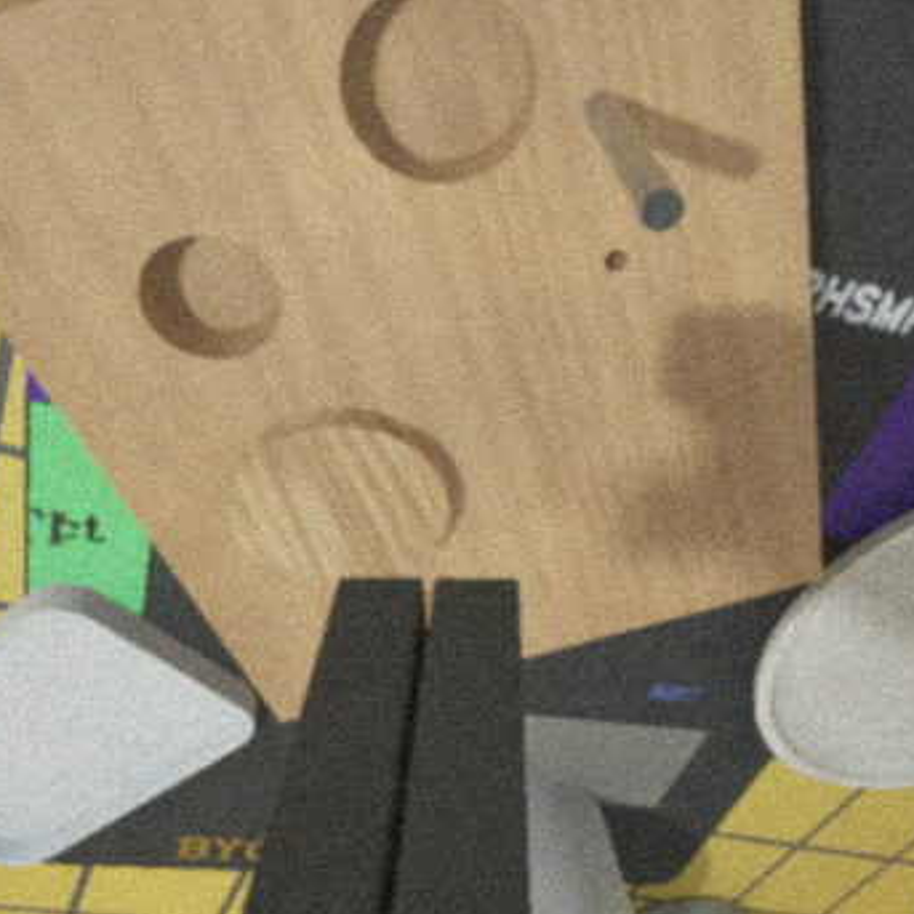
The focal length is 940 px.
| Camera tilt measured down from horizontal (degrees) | 52 |
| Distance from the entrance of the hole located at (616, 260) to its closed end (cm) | 0.8 |
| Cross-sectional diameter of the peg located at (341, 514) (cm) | 4.8 |
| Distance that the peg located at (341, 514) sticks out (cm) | 0.7 |
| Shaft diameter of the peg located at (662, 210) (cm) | 0.6 |
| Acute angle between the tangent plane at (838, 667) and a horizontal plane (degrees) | 0 |
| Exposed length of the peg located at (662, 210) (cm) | 4.3 |
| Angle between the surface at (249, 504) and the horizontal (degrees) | 0 |
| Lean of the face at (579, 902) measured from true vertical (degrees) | 4 |
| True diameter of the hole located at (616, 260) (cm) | 0.5 |
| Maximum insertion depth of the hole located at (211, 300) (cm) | 1.2 |
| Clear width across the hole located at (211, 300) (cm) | 2.6 |
